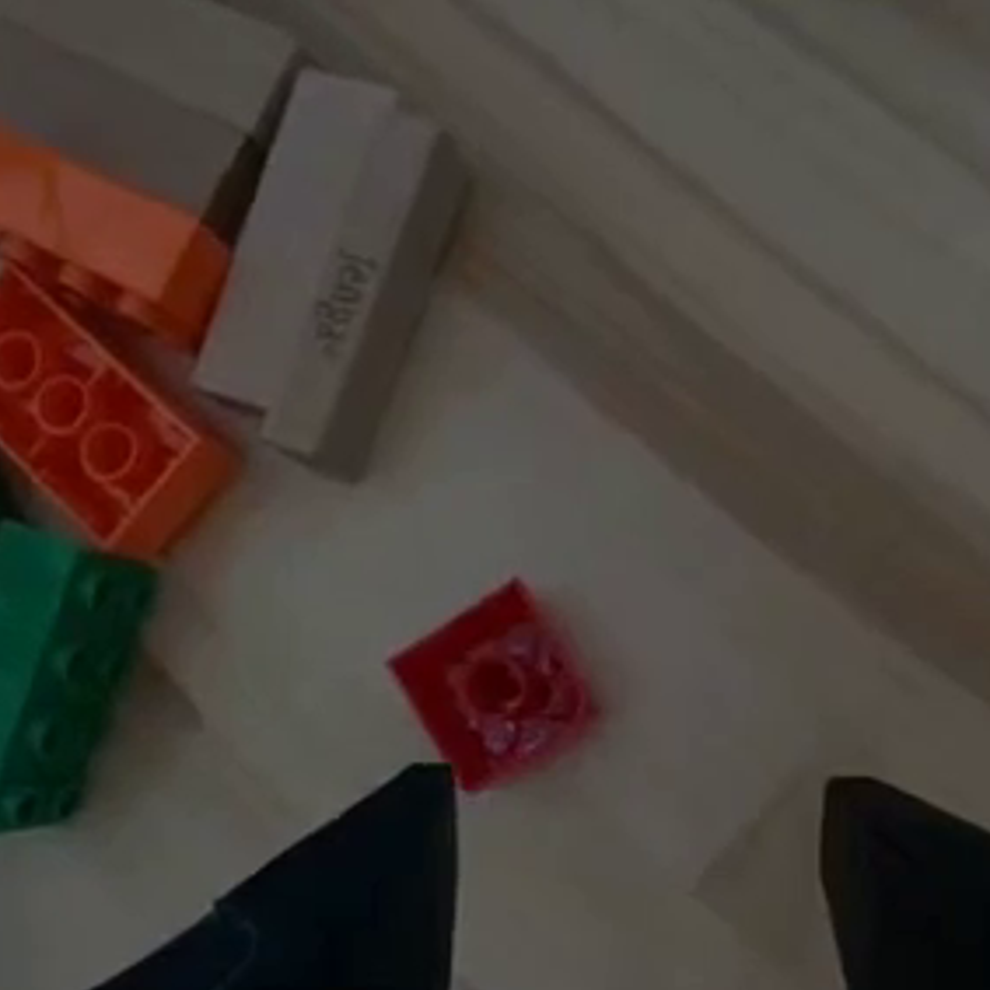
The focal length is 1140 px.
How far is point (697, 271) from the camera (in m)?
0.249
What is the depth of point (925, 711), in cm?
23.4
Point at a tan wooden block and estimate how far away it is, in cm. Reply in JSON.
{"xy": [57, 96], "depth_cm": 26.2}
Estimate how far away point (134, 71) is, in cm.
26.0
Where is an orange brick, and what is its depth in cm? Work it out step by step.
Pixel: (89, 236)
Edges: (53, 285), (102, 180)
Size in pixels = sqrt((102 - 53)^2 + (285 - 180)^2) = 116 px
Real size ≈ 2.5 cm
Depth = focal length * real size / size in pixels = 1140 * 2.5 / 116 = 24.6 cm
